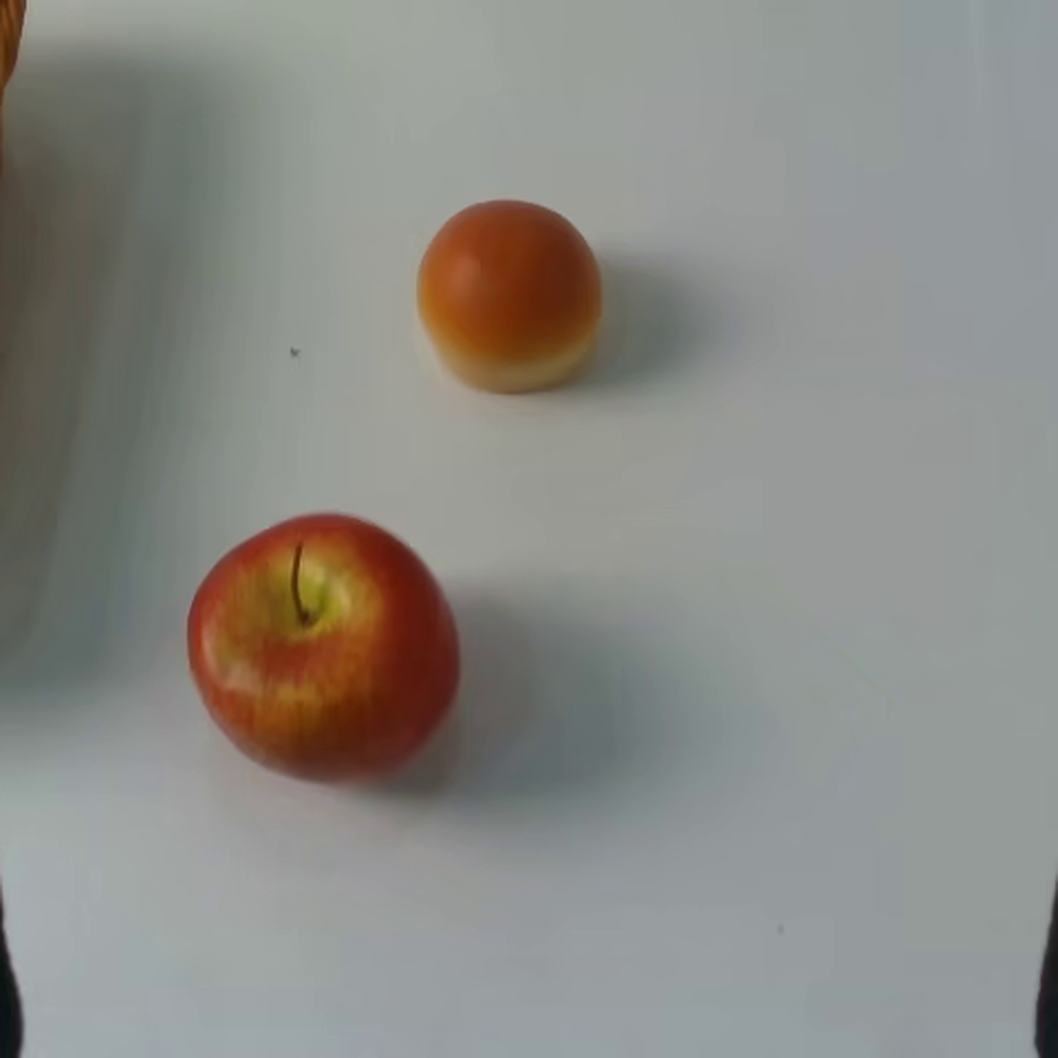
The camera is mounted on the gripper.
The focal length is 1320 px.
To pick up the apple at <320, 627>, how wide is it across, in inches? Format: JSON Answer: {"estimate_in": 2.9}
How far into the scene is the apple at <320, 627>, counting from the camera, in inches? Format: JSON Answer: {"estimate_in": 14.9}
